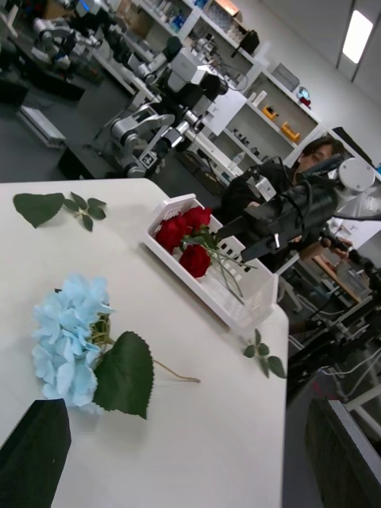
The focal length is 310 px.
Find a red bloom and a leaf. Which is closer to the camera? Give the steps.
Red bloom: at (196, 217), depth ~ 87.7 cm
Leaf: at (126, 376), depth ~ 34.7 cm
Depths: 34.7 < 87.7
Closer to the camera: leaf
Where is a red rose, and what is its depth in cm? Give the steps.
Location: (196, 259)
Endpoints: (186, 249), (206, 270)
Size in the image = sqrt((206 - 186)**2 + (270 - 249)**2) = 29 px
Actual size ~ 7.1 cm
Depth = focal length * actual size / size in the image = 310 * 7.1 / 29 = 75.9 cm
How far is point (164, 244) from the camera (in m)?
0.786
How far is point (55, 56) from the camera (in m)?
3.362
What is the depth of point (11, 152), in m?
2.132
